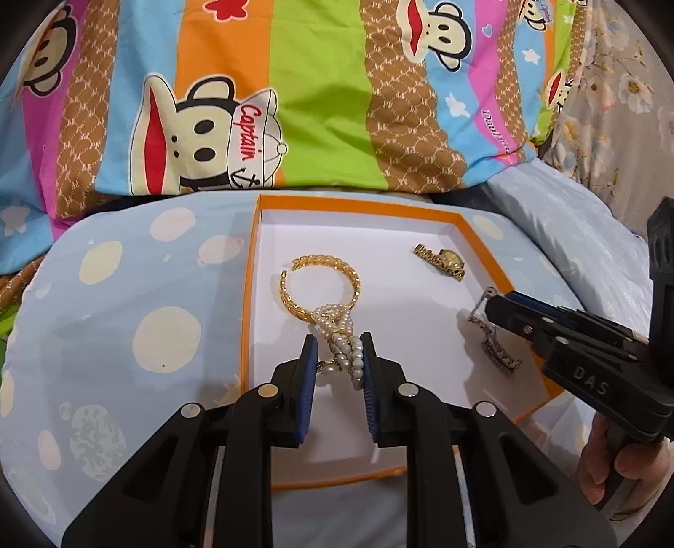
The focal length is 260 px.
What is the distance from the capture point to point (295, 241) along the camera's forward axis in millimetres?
215

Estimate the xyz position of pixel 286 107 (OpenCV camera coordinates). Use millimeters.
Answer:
(-67, -221, 290)

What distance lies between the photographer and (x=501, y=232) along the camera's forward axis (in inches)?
12.28

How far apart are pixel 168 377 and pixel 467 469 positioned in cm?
15.3

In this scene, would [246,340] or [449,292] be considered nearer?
[246,340]

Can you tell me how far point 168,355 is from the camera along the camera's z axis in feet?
0.424

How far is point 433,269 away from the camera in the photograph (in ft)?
0.740

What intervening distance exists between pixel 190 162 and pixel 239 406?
0.289 meters

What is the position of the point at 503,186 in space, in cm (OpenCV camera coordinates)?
(28.2, -14.8, 35.5)

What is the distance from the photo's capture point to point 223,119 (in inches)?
10.36

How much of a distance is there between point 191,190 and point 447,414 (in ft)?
1.084

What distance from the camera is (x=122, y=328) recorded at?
13.0cm

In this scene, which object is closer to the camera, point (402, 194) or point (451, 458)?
point (451, 458)

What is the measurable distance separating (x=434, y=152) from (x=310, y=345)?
352 millimetres

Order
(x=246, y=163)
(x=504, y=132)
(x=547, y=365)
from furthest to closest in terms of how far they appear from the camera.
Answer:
1. (x=504, y=132)
2. (x=246, y=163)
3. (x=547, y=365)

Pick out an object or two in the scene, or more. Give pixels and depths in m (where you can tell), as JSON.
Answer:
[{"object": "striped cartoon quilt", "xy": [253, 127], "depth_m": 0.294}, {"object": "twisted pearl bracelet", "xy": [337, 337]}, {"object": "blue dotted cushion", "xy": [127, 316], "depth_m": 0.137}]

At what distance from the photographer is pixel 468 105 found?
0.399 metres

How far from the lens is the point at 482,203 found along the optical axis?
0.396 meters
